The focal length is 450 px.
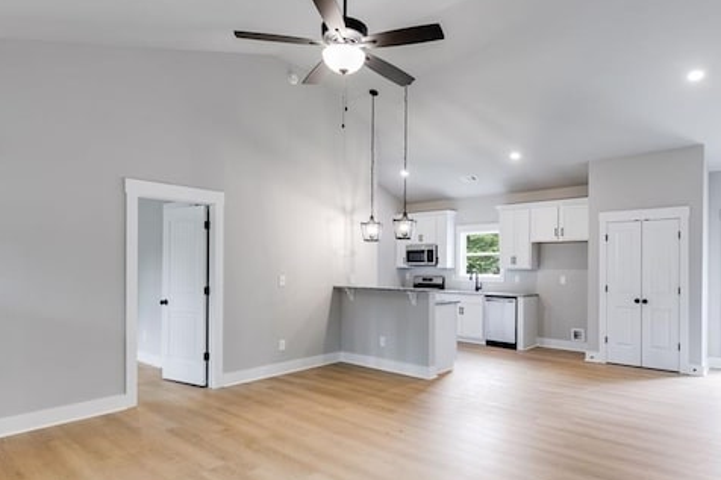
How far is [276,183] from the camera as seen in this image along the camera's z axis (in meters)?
5.79

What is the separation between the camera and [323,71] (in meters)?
3.50

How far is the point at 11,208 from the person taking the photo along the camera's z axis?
12.7 ft

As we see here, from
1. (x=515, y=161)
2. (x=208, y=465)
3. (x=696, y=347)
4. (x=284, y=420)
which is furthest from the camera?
(x=515, y=161)

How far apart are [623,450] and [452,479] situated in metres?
1.39

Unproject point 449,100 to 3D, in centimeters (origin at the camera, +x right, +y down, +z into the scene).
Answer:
(115, -177, 579)

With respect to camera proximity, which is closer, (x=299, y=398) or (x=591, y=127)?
(x=299, y=398)

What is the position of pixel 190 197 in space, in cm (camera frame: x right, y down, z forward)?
(-176, -43, 497)

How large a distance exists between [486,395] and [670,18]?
3.83 metres

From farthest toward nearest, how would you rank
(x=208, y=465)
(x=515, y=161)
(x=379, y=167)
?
(x=379, y=167), (x=515, y=161), (x=208, y=465)

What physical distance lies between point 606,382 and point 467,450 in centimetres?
280

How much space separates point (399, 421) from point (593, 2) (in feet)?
12.8

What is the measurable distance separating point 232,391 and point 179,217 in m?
2.14

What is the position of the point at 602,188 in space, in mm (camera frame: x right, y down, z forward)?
(3468, -735, 6182)

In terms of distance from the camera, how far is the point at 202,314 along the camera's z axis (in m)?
5.25

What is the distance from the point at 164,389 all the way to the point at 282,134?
10.7ft

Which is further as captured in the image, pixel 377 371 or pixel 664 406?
pixel 377 371

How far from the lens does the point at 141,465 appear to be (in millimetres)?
3102

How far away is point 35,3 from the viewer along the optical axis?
344cm

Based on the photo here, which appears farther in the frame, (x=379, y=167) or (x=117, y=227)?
(x=379, y=167)

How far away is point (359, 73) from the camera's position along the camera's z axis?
18.9 feet

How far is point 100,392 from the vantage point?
4.24m

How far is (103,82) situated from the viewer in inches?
174
